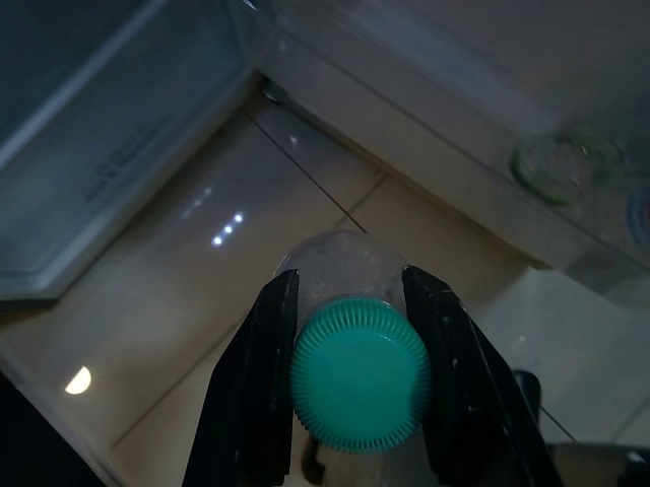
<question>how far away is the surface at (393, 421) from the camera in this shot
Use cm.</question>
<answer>The distance between the lens and the surface at (393, 421) is 7.4 cm.</answer>
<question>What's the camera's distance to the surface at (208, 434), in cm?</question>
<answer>The camera sees the surface at (208, 434) at a depth of 6.5 cm.</answer>
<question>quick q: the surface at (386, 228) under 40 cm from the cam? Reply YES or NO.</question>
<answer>NO.</answer>
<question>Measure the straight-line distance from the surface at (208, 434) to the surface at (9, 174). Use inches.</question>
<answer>The surface at (208, 434) and the surface at (9, 174) are 18.2 in apart.</answer>
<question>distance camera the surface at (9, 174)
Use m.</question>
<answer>In camera coordinates, the surface at (9, 174) has a depth of 0.406 m.</answer>
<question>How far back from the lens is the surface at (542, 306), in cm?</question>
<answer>The distance from the camera to the surface at (542, 306) is 69.2 cm.</answer>
